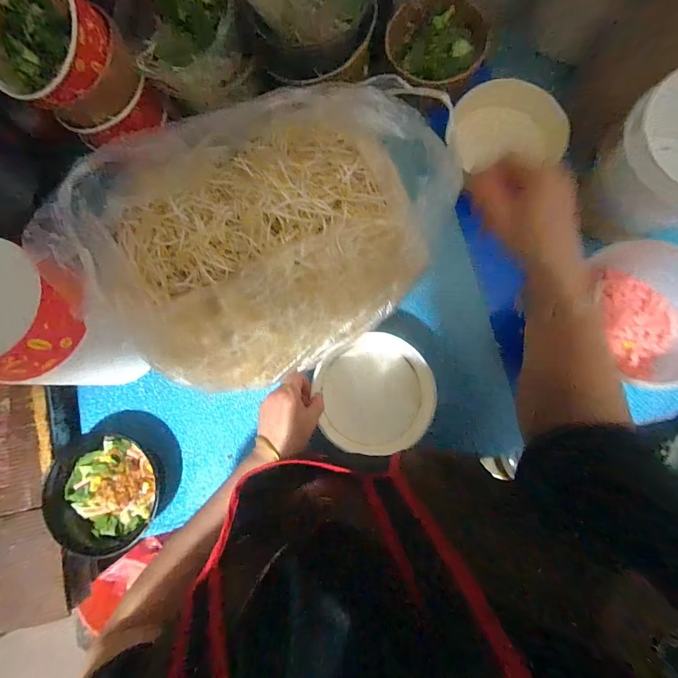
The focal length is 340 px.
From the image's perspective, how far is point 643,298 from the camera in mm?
414

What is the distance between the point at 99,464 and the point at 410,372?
1.564ft

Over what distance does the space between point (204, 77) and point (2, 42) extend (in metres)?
0.235

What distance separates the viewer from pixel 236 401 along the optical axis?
1.697ft

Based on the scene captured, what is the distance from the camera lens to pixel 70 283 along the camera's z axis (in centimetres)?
35.3

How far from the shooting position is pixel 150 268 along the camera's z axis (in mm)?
406

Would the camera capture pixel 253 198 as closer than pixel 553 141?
Yes

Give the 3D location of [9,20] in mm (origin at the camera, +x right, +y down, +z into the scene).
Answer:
(-388, -374, 396)

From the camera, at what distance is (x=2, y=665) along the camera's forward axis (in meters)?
1.112

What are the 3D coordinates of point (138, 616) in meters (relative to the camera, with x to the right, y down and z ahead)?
(-0.162, 0.224, 0.271)

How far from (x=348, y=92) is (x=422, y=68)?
0.270m

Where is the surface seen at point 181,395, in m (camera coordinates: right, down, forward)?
(-0.245, 0.088, 0.525)

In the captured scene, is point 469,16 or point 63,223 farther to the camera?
point 469,16

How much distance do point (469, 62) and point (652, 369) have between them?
1.619ft

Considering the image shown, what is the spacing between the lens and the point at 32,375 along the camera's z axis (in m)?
0.362

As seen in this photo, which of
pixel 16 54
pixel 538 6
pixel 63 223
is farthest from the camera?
pixel 538 6

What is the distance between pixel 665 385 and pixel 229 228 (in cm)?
52.9

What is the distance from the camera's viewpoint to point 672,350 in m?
0.389

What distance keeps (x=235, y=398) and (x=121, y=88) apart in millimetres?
454

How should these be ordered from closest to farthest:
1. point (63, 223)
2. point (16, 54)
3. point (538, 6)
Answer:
point (63, 223), point (16, 54), point (538, 6)

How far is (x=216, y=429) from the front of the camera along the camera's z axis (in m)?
0.516

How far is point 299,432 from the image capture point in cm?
37.7
